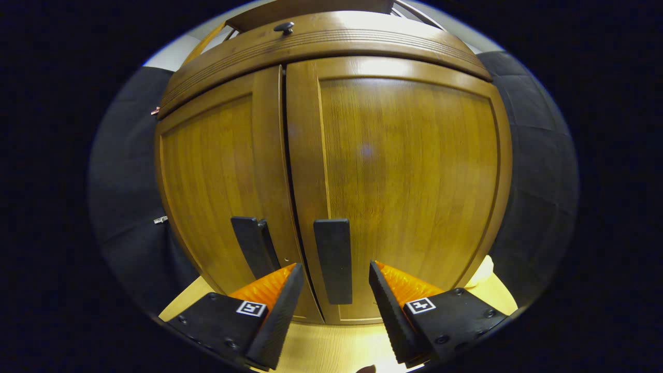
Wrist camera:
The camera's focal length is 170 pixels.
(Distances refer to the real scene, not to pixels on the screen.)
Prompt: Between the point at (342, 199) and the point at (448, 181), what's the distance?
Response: 127 millimeters

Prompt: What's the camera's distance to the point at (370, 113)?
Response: 141 millimeters

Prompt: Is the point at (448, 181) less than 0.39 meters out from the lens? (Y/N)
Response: Y

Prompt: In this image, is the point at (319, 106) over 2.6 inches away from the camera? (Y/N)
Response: Y

